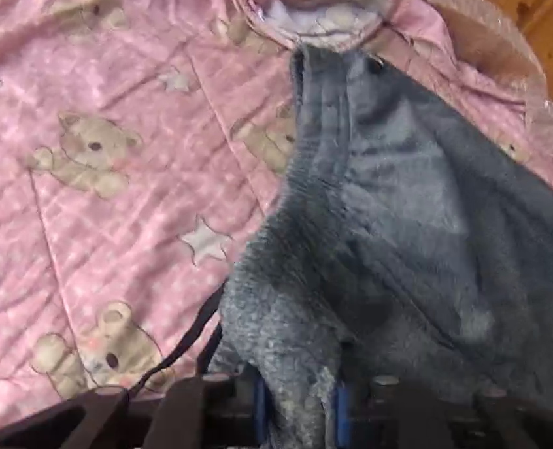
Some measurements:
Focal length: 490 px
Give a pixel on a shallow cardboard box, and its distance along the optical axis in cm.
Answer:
Can't see any shallow cardboard box
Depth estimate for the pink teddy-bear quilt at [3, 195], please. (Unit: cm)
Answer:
22.7 cm
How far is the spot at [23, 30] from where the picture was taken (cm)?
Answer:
27.8 cm
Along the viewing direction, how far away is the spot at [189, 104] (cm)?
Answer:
30.8 cm
